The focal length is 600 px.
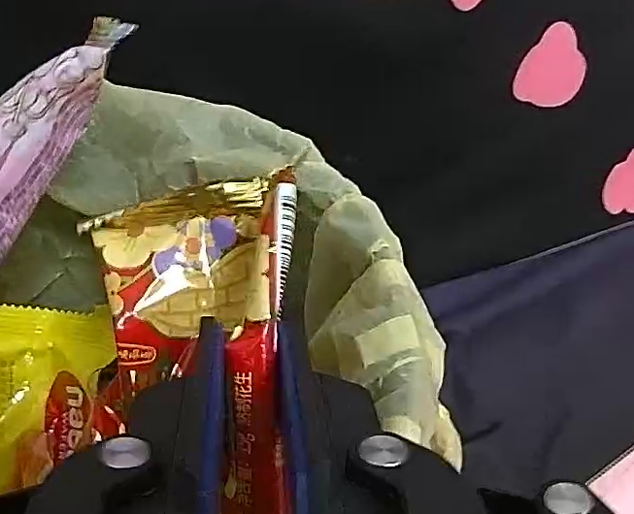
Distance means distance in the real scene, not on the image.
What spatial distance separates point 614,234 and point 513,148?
20.9 centimetres

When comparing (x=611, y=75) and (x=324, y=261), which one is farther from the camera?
(x=611, y=75)

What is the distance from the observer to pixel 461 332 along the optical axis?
1.483 ft

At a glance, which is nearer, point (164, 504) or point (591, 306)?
point (164, 504)

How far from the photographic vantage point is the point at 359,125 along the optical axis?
326mm

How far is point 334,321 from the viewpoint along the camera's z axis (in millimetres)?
154

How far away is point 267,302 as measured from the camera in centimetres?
12.1

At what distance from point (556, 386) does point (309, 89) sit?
0.304 meters

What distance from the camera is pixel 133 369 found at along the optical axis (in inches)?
5.30

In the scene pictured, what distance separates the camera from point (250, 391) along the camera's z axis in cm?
11.6

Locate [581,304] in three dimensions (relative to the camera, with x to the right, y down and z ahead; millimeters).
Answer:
(229, 45, 487)

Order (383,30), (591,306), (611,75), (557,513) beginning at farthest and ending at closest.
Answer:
(591,306), (611,75), (383,30), (557,513)

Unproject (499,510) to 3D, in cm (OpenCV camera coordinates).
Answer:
(2.7, 3.7, 7.9)

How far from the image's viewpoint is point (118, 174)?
0.203 m

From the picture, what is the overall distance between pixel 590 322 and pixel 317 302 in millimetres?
385

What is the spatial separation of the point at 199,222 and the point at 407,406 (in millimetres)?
63

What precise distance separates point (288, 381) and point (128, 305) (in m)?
0.052

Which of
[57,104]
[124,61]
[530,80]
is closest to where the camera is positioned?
[57,104]

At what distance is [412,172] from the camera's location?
1.227 ft

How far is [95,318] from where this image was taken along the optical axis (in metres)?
0.188

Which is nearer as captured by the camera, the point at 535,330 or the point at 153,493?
the point at 153,493

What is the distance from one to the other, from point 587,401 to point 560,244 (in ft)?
0.470

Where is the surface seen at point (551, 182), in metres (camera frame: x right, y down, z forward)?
(0.188, -0.054, 0.451)
